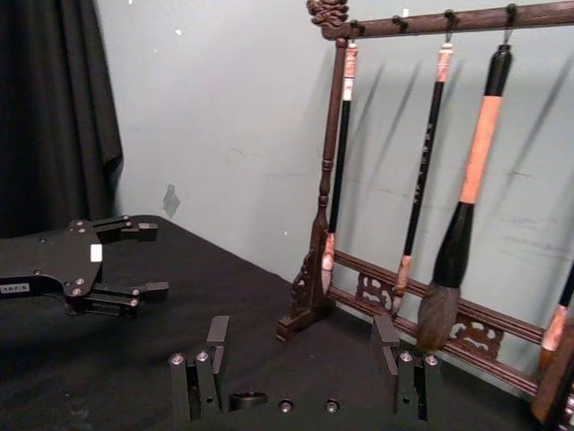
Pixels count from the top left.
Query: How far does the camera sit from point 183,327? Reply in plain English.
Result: The camera is separated from point 183,327 by 0.422 meters.
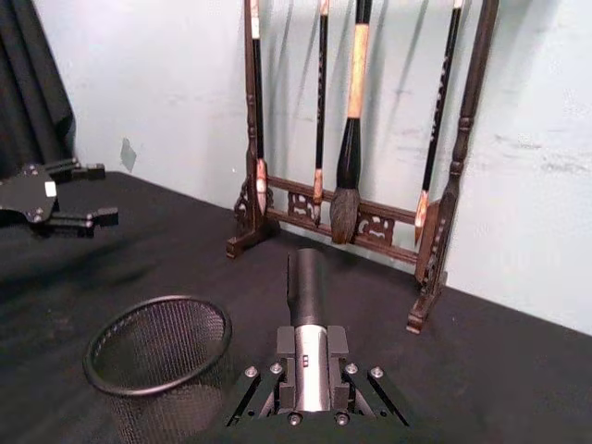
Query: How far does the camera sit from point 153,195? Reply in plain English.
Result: The camera is separated from point 153,195 by 0.700 meters.
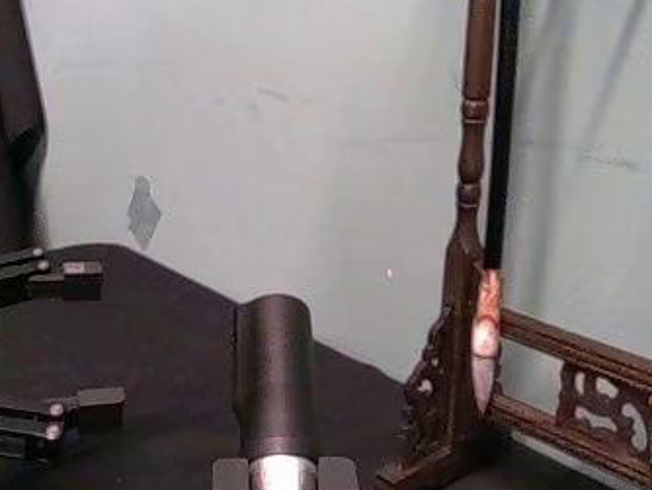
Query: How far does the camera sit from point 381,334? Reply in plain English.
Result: The camera is separated from point 381,334 by 0.540 meters.
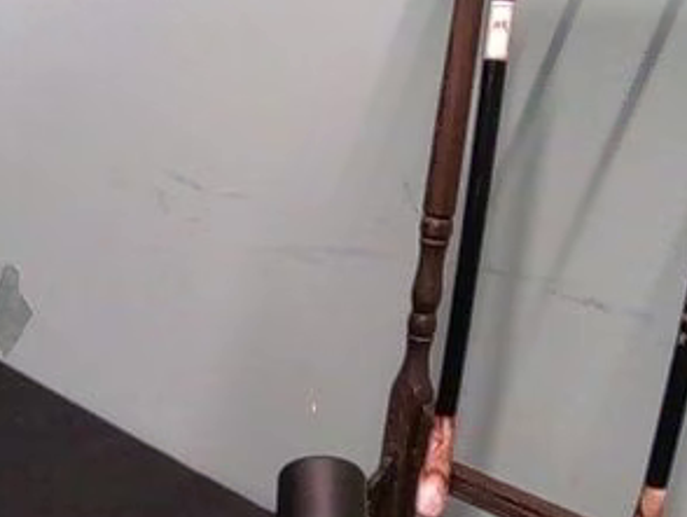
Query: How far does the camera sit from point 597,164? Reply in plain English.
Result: The camera is separated from point 597,164 by 0.392 meters.
